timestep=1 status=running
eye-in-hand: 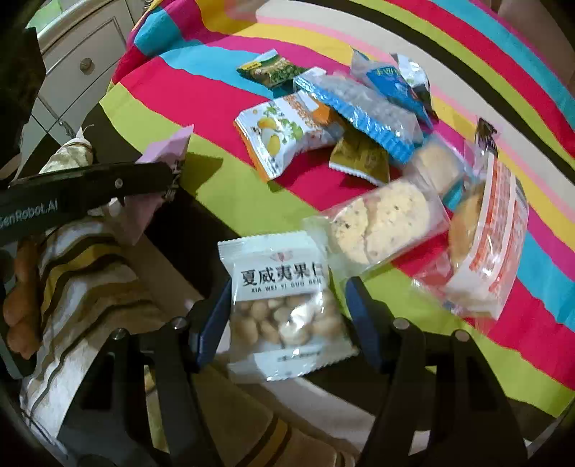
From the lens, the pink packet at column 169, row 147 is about 12.0 centimeters away.
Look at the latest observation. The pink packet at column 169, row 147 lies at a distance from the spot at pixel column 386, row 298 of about 16.4 centimeters.
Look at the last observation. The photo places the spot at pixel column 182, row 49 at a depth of 22.2 centimeters.
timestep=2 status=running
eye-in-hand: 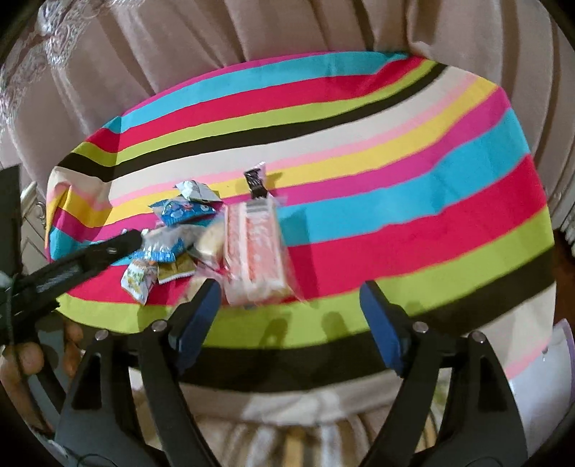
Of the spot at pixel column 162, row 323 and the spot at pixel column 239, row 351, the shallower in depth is the spot at pixel column 162, row 323.
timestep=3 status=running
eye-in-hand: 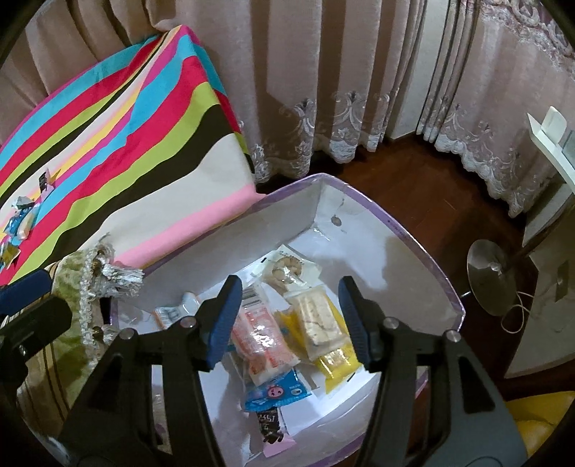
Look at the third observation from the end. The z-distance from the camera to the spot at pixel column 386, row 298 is 11.9 centimeters.
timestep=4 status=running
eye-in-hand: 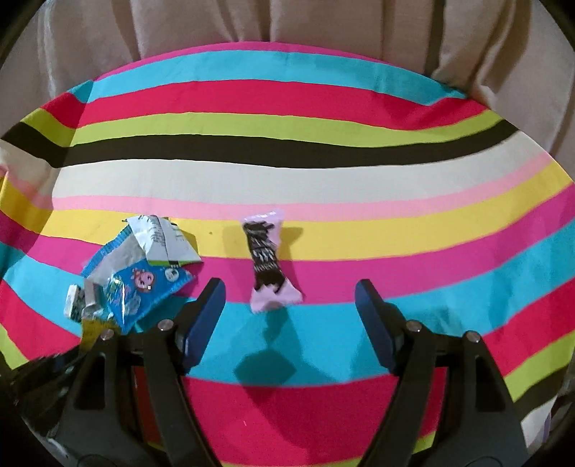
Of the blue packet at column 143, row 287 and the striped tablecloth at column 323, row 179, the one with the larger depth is the striped tablecloth.
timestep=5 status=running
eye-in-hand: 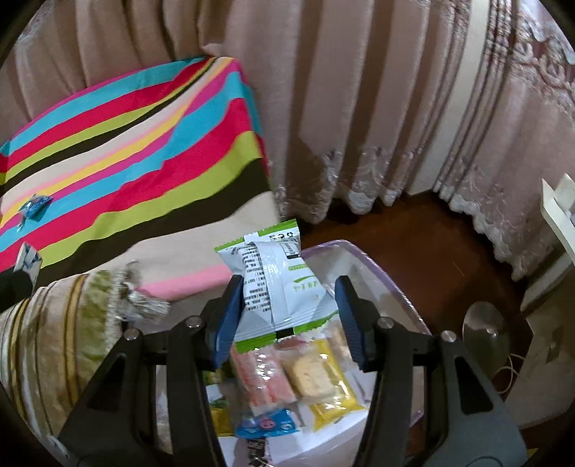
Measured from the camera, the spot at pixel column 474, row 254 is 105.6 centimeters away.
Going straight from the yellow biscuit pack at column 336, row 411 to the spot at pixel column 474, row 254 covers 141.3 centimeters.
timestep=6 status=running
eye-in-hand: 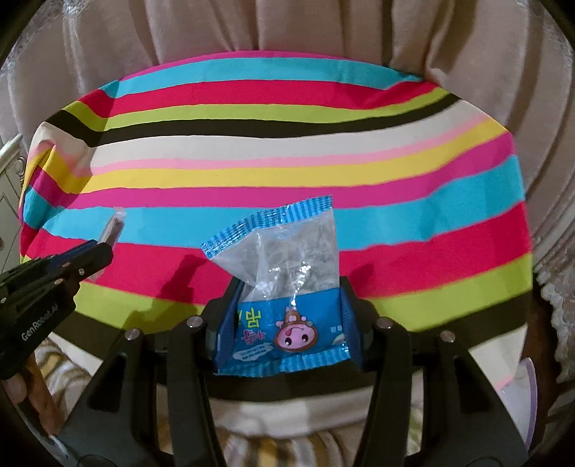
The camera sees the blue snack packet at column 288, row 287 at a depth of 10.1 centimeters.
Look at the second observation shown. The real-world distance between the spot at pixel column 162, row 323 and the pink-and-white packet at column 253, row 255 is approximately 12.1 centimeters.
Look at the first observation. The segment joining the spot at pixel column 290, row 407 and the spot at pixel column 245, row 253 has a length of 9.6 centimeters.
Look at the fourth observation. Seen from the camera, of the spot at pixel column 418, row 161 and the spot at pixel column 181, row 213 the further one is the spot at pixel column 418, row 161.
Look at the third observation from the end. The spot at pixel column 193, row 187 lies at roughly 23.6 centimeters from the camera.
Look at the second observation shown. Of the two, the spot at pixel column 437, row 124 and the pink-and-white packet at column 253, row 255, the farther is the spot at pixel column 437, row 124.
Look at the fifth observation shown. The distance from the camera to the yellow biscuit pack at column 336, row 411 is 19.6 centimeters.
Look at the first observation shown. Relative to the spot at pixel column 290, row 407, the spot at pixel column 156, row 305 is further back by 2.0 centimeters.
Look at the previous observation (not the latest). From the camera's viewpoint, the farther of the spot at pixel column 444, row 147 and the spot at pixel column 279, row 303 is the spot at pixel column 444, row 147.
